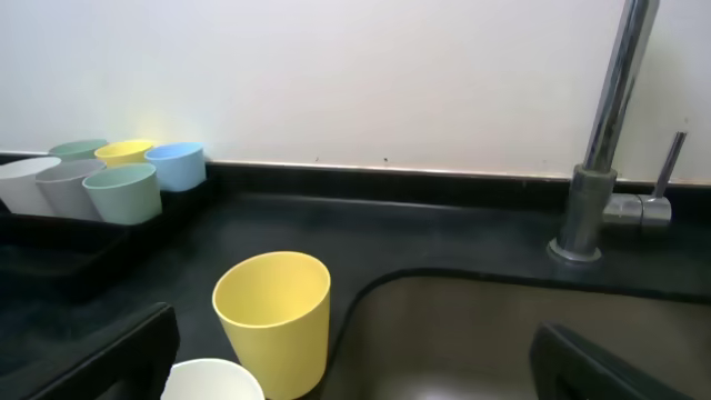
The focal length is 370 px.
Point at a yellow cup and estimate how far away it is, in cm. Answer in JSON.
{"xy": [272, 292], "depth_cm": 27.7}
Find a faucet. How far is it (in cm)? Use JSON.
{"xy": [596, 206], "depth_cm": 36.4}
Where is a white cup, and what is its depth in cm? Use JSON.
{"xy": [20, 195], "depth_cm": 45.5}
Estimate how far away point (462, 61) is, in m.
0.435
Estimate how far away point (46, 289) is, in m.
0.351
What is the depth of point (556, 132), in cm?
44.9
